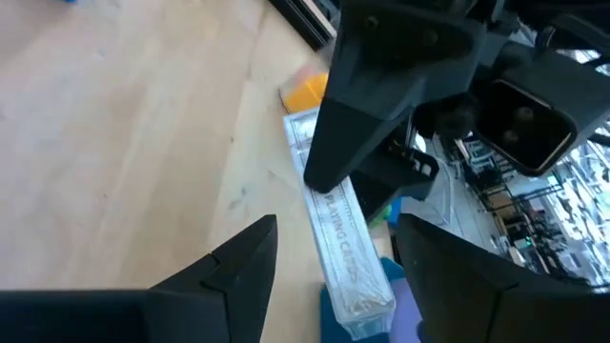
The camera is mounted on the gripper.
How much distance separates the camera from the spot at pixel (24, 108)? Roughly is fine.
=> 16 cm
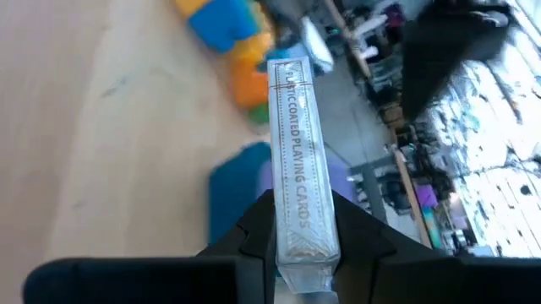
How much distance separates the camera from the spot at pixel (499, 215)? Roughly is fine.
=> 313 cm
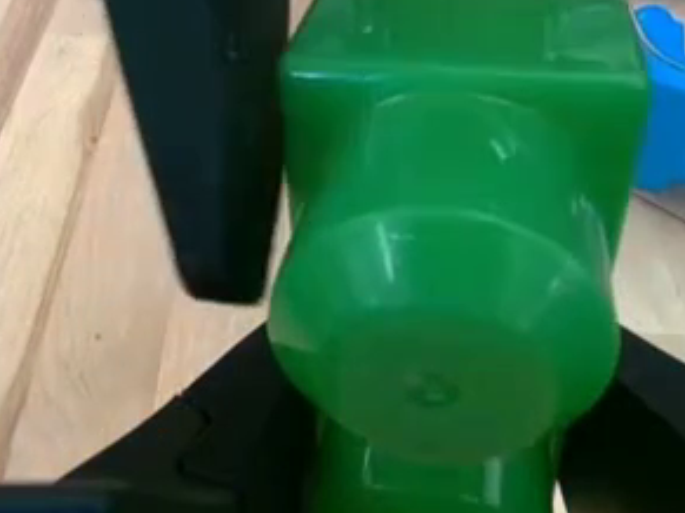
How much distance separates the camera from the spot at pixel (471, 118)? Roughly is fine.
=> 6 cm
